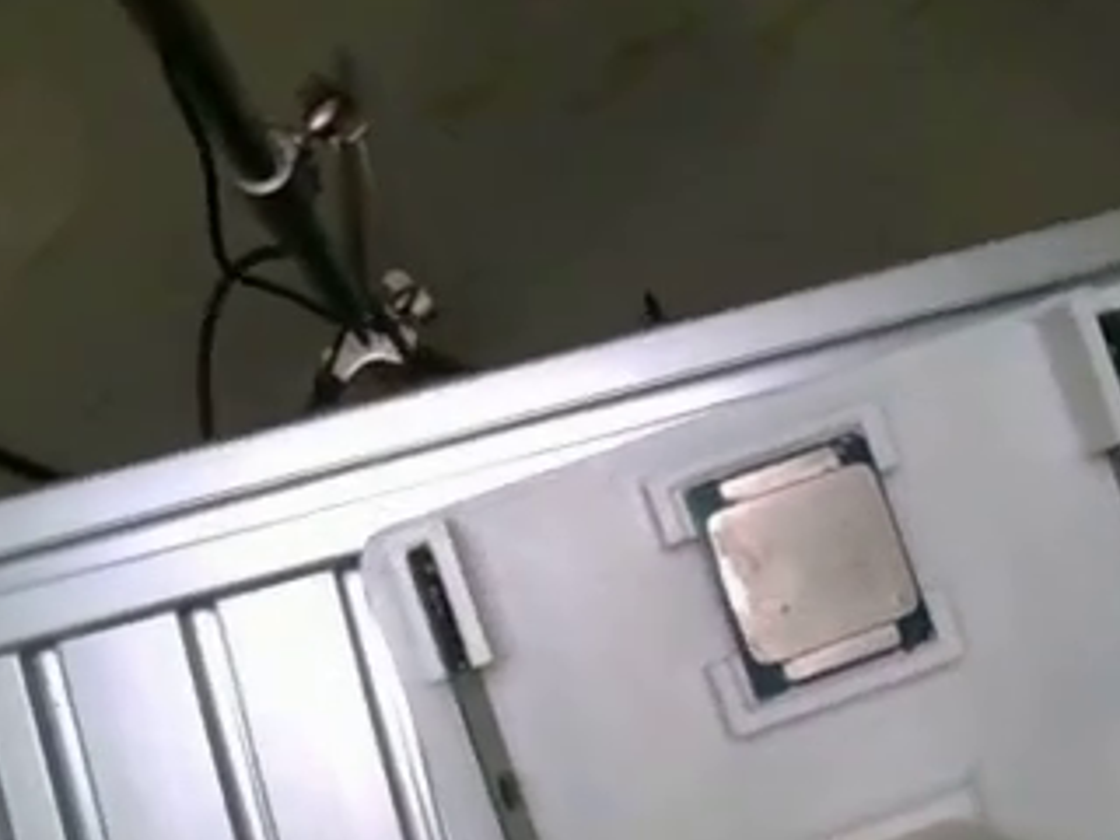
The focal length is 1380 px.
Compared to 9cm, is the processor chip at column 803, row 533 wider?
1. Yes 2. No
2. No
The processor chip at column 803, row 533 is how far from the camera?
1. 21.6cm 2. 31.9cm
2. 31.9cm
